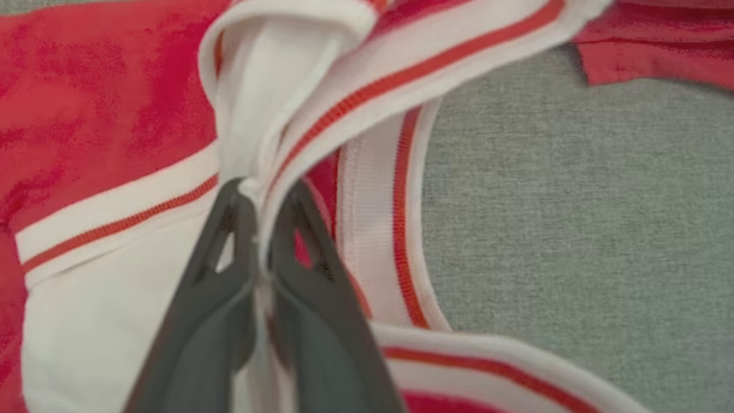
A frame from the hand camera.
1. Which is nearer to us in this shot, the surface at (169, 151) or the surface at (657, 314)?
It's the surface at (169, 151).
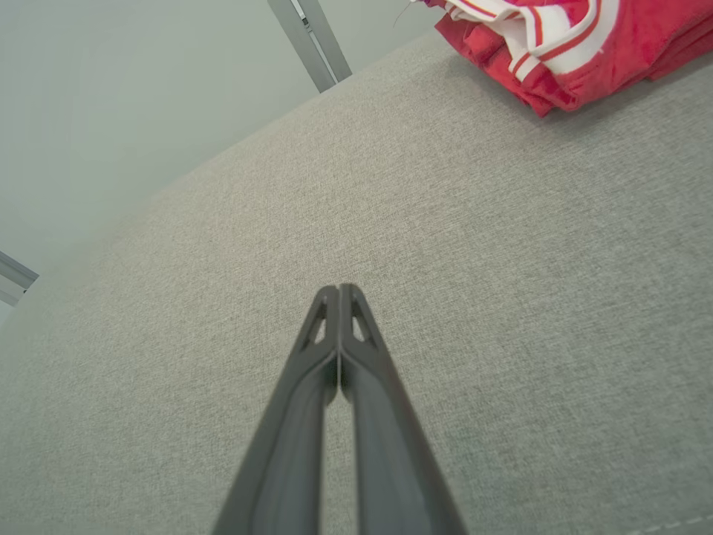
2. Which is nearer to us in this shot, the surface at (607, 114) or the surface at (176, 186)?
It's the surface at (607, 114).
